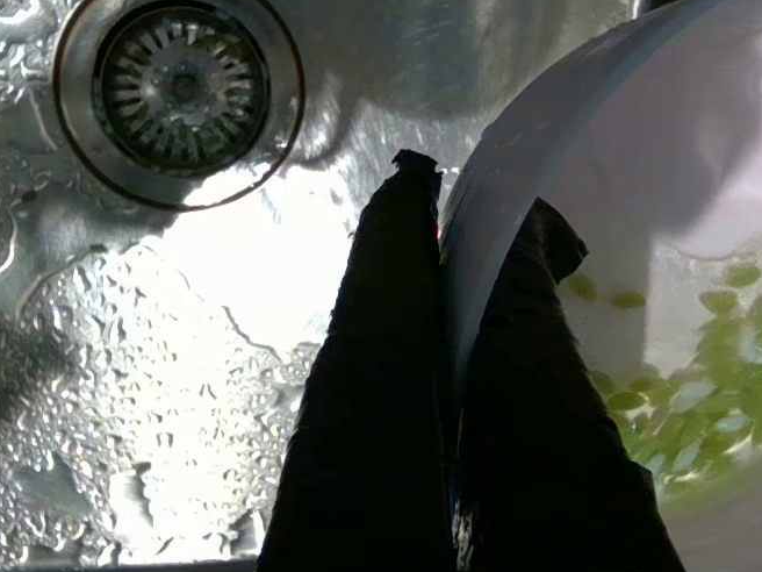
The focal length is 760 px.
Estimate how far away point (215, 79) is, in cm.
35.8
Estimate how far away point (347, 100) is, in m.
0.37
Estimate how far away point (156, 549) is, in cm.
41.6
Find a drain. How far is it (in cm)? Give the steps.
Location: (175, 58)
Opposite edges: (56, 87), (301, 87)
Size in pixels = 301 - 56 = 245 px
Real size ~ 11.3 cm
Distance from the camera = focal length * real size / size in pixels = 760 * 11.3 / 245 = 35.1 cm
